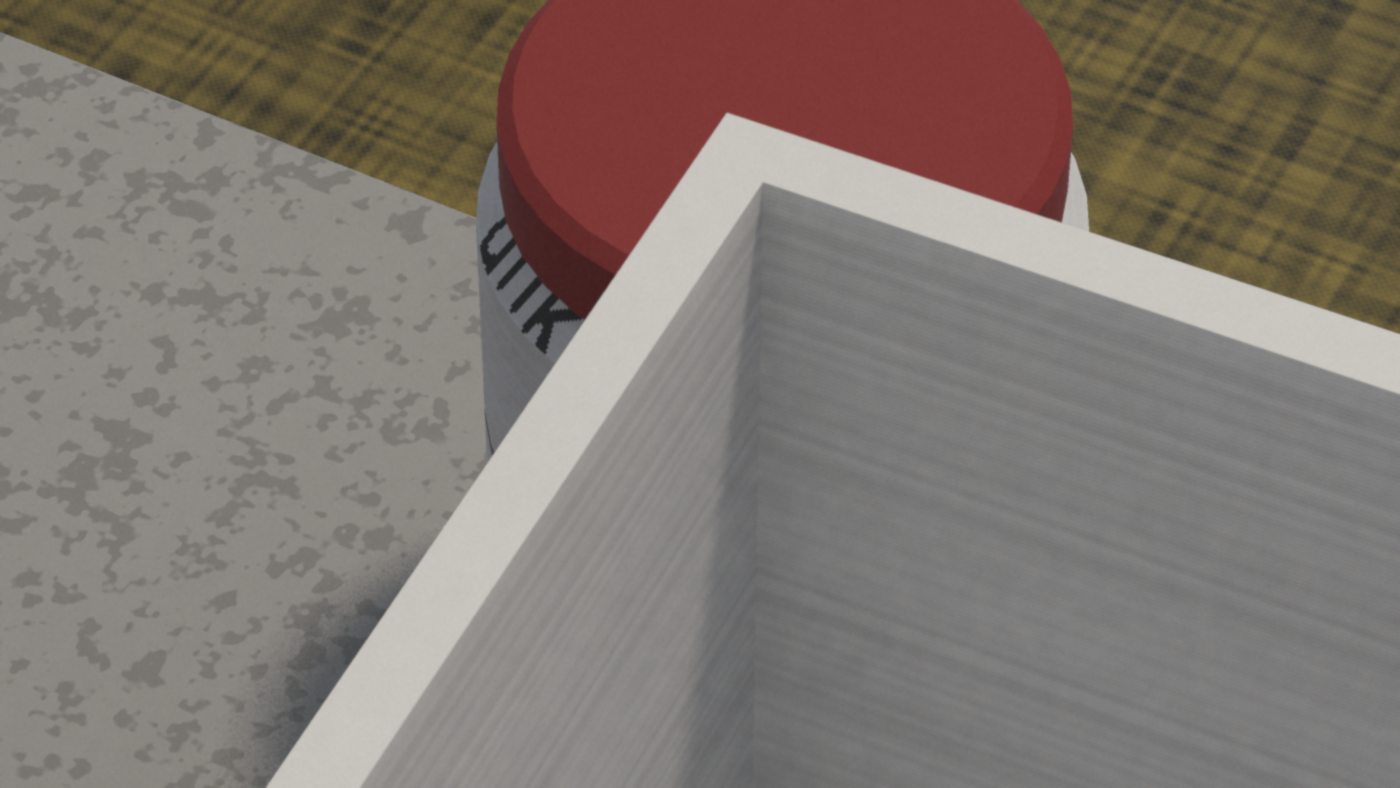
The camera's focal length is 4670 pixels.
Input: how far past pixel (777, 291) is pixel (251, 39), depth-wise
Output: 116.0 cm
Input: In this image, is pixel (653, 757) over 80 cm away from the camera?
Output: no
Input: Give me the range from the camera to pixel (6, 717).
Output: 64.7 cm
